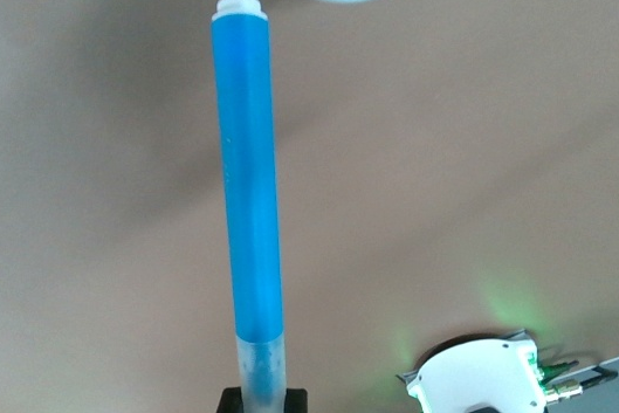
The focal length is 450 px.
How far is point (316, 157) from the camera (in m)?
0.376
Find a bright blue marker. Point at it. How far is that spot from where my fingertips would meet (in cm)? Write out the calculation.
Where the fingertips would meet: at (264, 412), depth ≈ 16.4 cm
Bright blue marker: at (248, 217), depth ≈ 12.4 cm
Ahead = object depth − fingertip depth = 12.4 − 16.4 = -4.0 cm
Right of the fingertips ≈ -0.2 cm
Down from the fingertips ≈ -6.8 cm
Total distance = √(ahead² + right² + down²) = √((-4.0)² + (-0.2)² + (-6.8)²) = 7.9 cm
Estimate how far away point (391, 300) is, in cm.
53.1
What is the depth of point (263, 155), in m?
0.120
